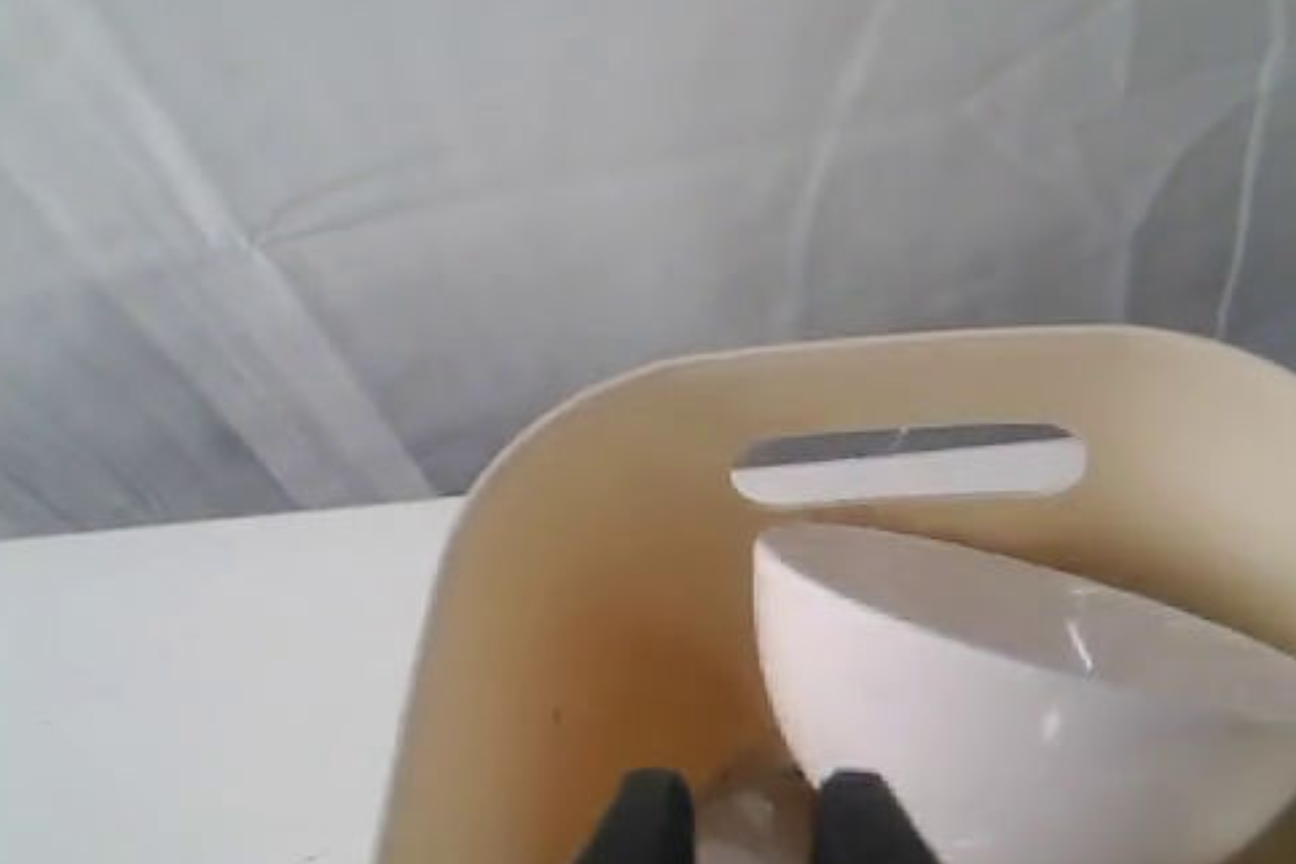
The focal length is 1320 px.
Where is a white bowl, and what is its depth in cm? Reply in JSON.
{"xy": [1088, 741], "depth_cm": 21.8}
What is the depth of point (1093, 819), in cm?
22.7
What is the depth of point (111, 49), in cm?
37.9
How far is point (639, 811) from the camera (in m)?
0.105
